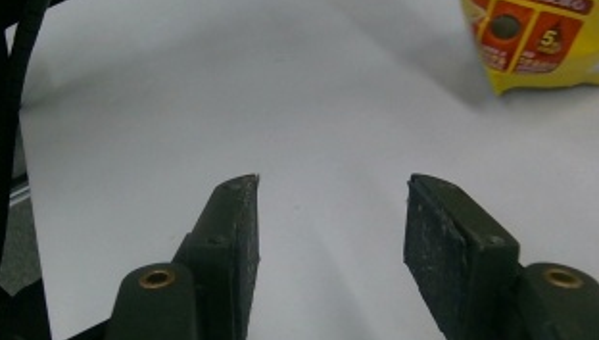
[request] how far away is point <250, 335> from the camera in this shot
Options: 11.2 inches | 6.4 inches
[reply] 6.4 inches
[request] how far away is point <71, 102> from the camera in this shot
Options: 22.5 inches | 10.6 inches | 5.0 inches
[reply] 10.6 inches
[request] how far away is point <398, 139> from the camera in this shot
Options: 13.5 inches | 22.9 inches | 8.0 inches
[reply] 8.0 inches
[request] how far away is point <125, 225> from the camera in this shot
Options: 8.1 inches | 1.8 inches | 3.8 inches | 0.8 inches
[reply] 8.1 inches
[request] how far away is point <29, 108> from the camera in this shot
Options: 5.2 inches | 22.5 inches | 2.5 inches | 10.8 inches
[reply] 10.8 inches
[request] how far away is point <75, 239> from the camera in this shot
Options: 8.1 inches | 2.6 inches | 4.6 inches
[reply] 8.1 inches
